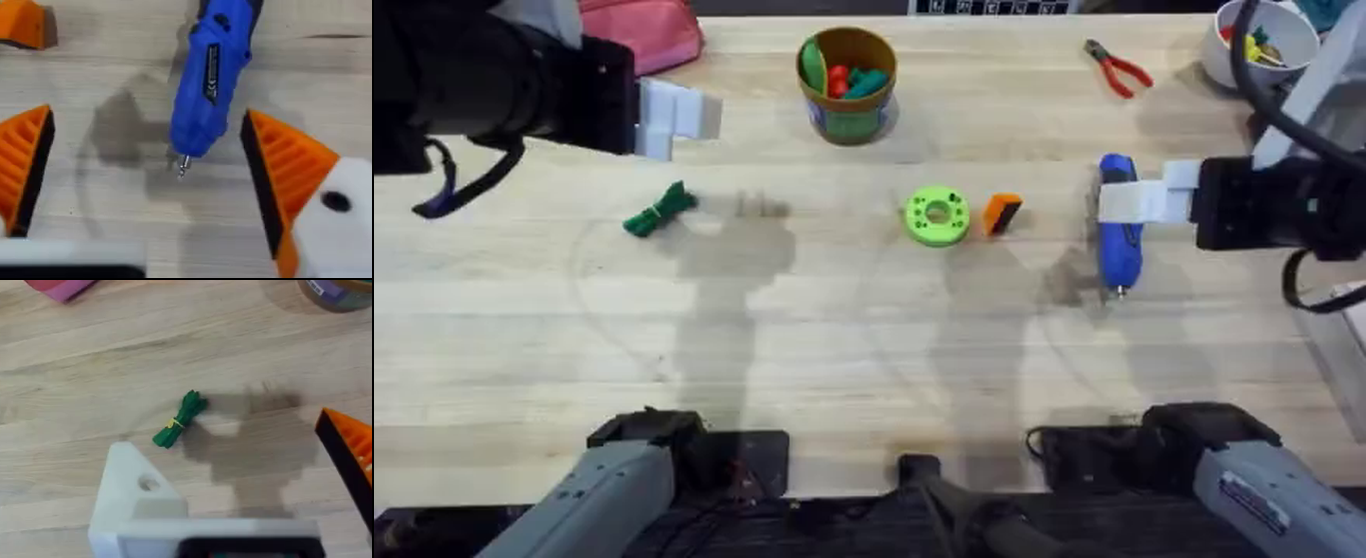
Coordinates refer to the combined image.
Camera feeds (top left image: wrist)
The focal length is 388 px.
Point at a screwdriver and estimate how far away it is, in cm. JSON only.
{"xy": [221, 47], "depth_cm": 31.4}
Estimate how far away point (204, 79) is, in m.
0.315
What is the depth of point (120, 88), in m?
0.361
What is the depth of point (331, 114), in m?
0.354
